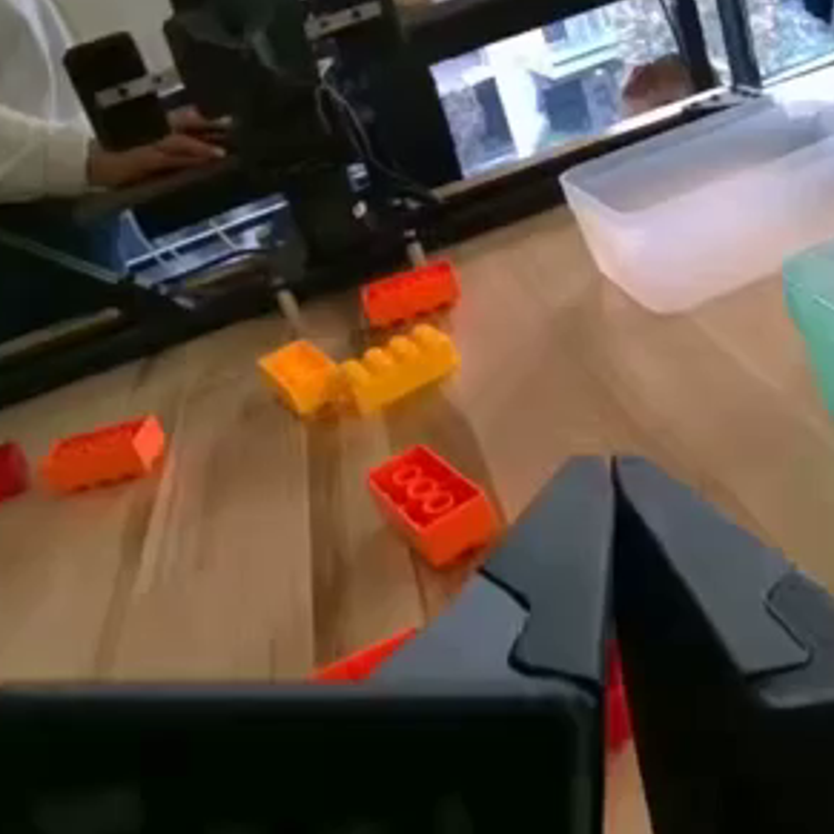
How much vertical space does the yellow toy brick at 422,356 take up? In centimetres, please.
roughly 2.2 centimetres
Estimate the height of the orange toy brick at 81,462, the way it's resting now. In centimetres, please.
roughly 2.3 centimetres
